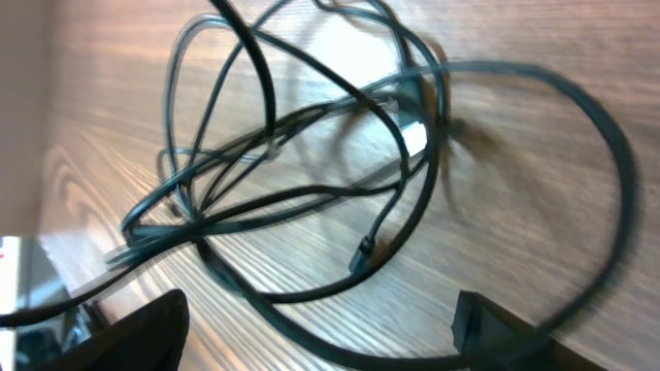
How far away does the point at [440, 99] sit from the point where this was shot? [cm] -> It's about 16 centimeters away.
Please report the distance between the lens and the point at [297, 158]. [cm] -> I'd estimate 22 centimeters.
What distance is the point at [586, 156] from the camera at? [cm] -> Maybe 13 centimeters.
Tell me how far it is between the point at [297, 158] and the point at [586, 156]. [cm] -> It's about 15 centimeters.
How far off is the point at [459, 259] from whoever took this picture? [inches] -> Close to 6 inches.
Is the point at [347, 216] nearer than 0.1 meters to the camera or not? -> No.
